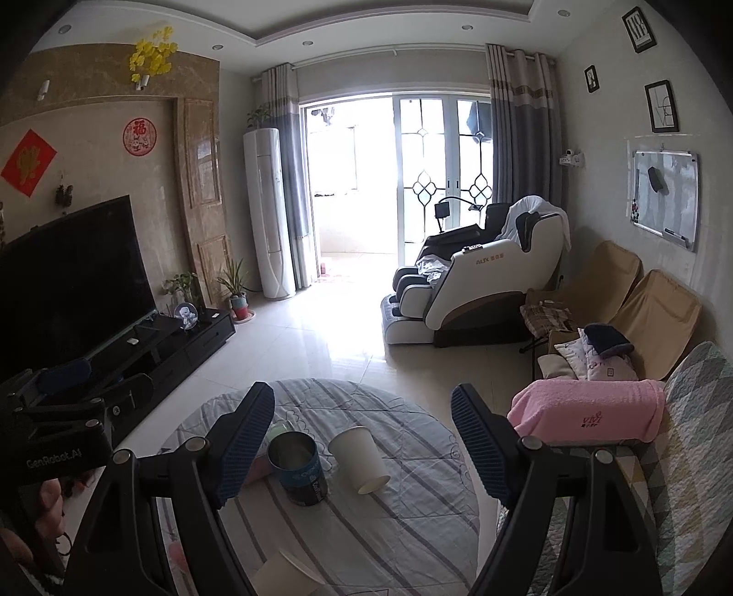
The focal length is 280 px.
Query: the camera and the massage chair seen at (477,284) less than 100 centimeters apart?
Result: No
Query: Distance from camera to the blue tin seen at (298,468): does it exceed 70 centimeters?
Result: No
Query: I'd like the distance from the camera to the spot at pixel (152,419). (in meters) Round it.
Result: Roughly 1.28 meters.
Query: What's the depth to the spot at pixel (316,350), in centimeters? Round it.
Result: Approximately 194 centimeters.
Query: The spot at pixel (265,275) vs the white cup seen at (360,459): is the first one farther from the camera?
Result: Yes
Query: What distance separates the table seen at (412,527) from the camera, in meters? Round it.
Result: Around 0.29 meters.
